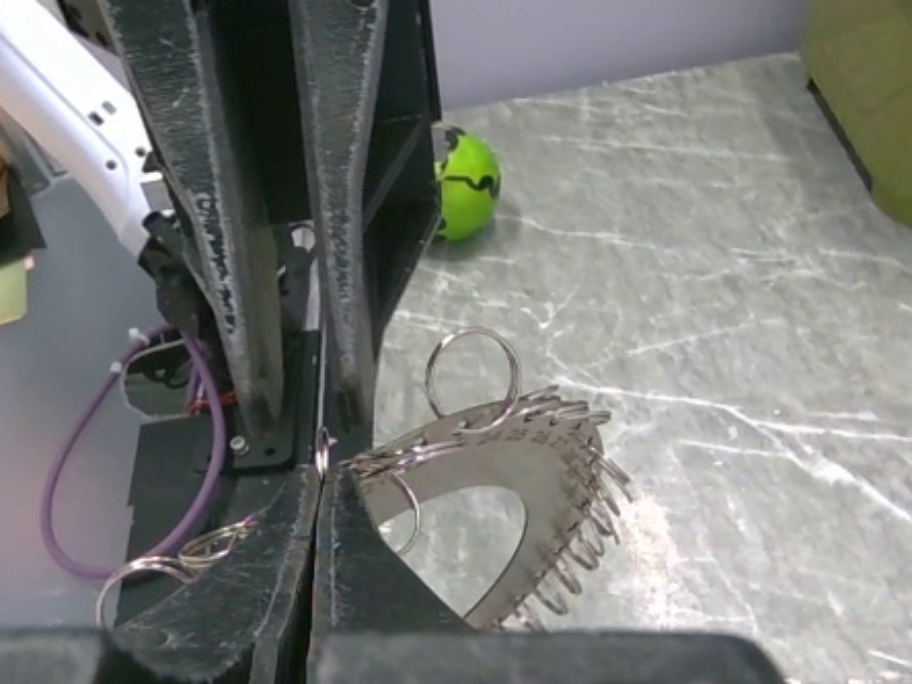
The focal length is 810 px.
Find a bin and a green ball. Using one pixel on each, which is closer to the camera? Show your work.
Bin: at (898, 38), depth: about 45.8 cm
Green ball: at (469, 181), depth: about 56.0 cm
Comparison: 45.8 < 56.0
Closer to the camera: bin
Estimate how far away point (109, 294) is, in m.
0.667
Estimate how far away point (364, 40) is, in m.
0.148
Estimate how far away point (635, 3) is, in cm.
67.4
